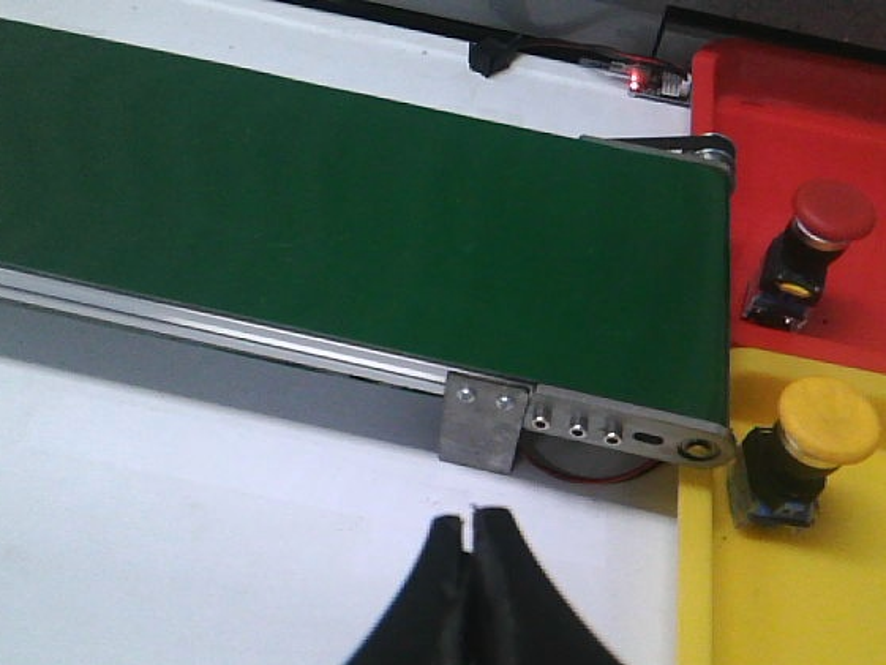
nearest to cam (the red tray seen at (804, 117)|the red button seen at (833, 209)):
The red button
